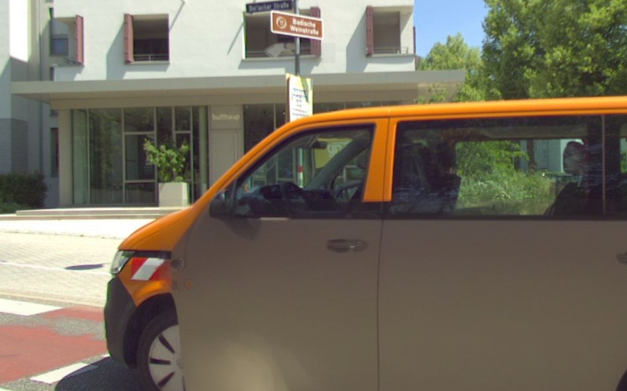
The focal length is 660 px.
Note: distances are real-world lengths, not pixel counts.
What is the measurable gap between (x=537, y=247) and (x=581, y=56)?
24454 mm

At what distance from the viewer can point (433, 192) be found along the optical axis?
3776mm

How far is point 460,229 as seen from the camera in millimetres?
3451

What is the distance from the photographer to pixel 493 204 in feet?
11.0

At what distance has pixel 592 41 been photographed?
26158 mm

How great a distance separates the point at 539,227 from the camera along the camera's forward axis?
3303mm

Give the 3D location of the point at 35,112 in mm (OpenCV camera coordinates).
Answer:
(-13425, -3940, 32540)

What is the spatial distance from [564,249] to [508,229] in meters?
0.29

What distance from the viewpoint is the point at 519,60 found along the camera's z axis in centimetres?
3544

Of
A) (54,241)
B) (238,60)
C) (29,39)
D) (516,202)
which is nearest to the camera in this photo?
(516,202)

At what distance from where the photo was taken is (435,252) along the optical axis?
3462 millimetres

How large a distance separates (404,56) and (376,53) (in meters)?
3.13

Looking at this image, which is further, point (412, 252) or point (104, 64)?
point (104, 64)

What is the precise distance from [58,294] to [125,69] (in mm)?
16529

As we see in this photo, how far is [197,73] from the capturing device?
23.5 metres

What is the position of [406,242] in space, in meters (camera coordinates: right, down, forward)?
(0.51, 0.25, 3.55)

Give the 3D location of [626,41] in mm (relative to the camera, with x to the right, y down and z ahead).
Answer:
(13356, -6400, 27081)

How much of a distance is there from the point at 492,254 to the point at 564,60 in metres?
24.9

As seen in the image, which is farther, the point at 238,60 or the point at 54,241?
the point at 238,60

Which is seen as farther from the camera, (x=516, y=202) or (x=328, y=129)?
(x=328, y=129)

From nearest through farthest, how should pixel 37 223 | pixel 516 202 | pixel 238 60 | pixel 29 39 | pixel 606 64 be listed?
pixel 516 202 → pixel 37 223 → pixel 238 60 → pixel 606 64 → pixel 29 39

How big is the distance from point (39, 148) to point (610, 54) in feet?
85.9

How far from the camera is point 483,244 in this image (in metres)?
3.40
